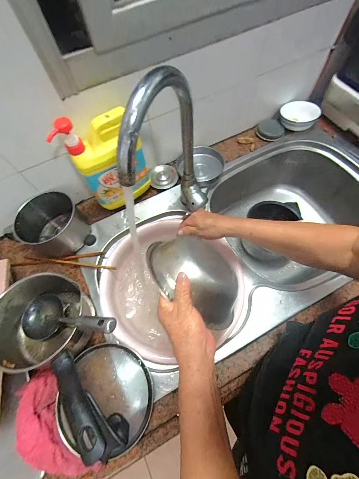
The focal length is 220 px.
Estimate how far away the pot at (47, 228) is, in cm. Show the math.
Opposite edges: (13, 225), (90, 225)
Real size ≈ 18.8 cm
Size in pixels = 90 − 13 = 77 px
Depth = focal length × real size / size in pixels = 220 × 18.8 / 77 = 53.7 cm
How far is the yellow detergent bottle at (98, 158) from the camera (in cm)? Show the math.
Opposite edges: (62, 116), (110, 210)
Real size ≈ 24.2 cm
Size in pixels = √((110 − 62)² + (210 − 116)²) = 106 px
Depth = focal length × real size / size in pixels = 220 × 24.2 / 106 = 50.2 cm
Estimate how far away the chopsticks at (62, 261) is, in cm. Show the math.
Opposite edges: (11, 264), (115, 267)
Real size ≈ 25.8 cm
Size in pixels = √((115 − 11)² + (267 − 264)²) = 104 px
Depth = focal length × real size / size in pixels = 220 × 25.8 / 104 = 54.6 cm
